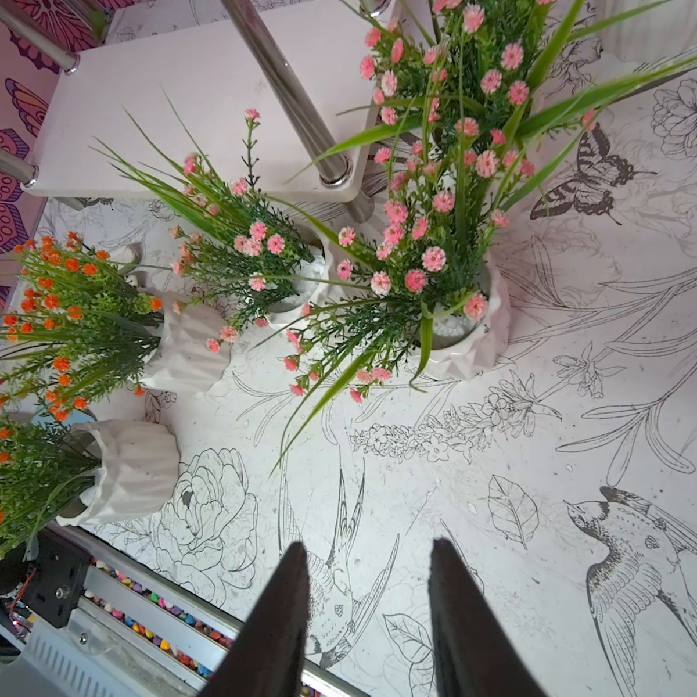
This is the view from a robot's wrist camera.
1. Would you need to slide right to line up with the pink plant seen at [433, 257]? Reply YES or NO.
YES
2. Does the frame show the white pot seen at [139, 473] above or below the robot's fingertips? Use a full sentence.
The white pot seen at [139, 473] appears above the robot's fingertips in the frame.
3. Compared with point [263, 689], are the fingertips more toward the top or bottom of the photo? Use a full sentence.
The fingertips are closer to the top edge than point [263, 689].
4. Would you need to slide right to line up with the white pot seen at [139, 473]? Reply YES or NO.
NO
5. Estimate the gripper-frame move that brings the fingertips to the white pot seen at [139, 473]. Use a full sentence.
It's 21.6 cm left, 17.9 cm down and 21.4 cm forward in the gripper's frame.
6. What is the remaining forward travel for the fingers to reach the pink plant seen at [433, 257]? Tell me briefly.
That'd be 12.1 cm.
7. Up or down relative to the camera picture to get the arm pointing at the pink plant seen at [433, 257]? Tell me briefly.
Camera frame says up.
